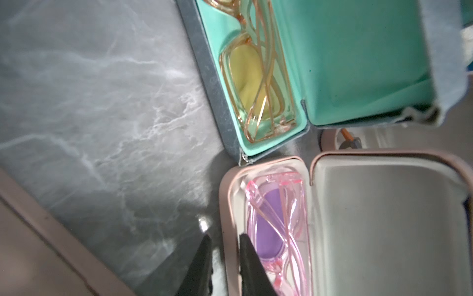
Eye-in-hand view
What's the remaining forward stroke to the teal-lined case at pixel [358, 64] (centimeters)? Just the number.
3.0
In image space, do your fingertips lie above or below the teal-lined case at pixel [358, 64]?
below
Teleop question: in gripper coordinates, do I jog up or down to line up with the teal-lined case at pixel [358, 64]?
up
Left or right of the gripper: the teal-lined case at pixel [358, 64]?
right
